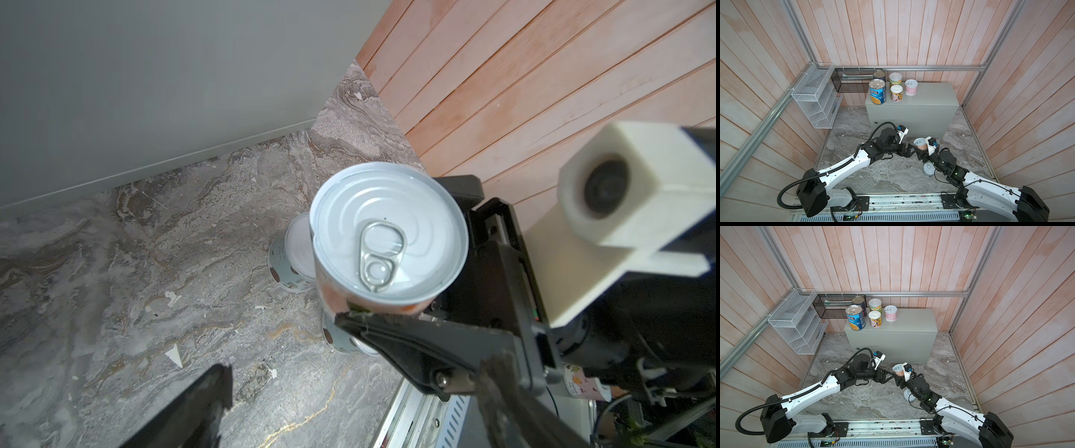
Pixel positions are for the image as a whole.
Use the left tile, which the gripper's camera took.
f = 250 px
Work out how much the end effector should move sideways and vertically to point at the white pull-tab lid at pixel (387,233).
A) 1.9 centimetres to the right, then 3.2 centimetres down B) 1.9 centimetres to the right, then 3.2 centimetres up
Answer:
B) 1.9 centimetres to the right, then 3.2 centimetres up
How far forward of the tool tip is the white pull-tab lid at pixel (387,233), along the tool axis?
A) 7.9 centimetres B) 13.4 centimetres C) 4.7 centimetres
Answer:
C) 4.7 centimetres
